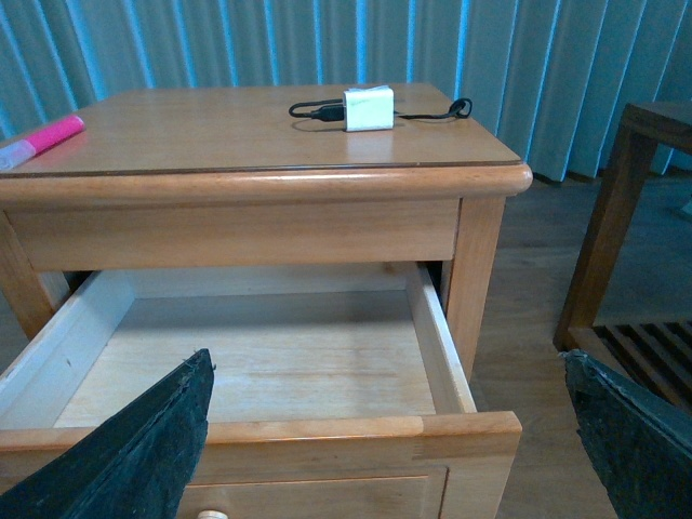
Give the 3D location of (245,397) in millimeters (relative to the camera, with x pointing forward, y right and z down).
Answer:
(398, -94, 123)

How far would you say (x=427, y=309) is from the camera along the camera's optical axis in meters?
0.401

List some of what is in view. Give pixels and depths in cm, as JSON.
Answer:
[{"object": "drawer", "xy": [433, 336], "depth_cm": 37.7}]

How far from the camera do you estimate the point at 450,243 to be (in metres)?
0.379

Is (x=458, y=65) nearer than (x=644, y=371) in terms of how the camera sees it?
No

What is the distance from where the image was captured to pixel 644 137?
2.084 ft

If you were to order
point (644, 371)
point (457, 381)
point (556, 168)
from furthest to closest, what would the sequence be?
1. point (556, 168)
2. point (644, 371)
3. point (457, 381)

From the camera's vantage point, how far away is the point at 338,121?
46.4cm

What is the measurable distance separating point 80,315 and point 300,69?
1206 millimetres

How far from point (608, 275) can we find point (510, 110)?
923 mm

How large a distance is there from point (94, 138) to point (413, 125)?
0.322 m

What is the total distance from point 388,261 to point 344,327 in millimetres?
124

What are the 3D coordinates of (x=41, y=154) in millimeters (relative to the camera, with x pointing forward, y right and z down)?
(382, -274, -99)

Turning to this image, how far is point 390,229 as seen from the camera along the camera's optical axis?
368 millimetres

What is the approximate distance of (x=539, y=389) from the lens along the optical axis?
779 mm

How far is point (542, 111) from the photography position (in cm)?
149.5

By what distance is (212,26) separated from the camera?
1.320 metres

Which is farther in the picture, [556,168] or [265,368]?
[556,168]
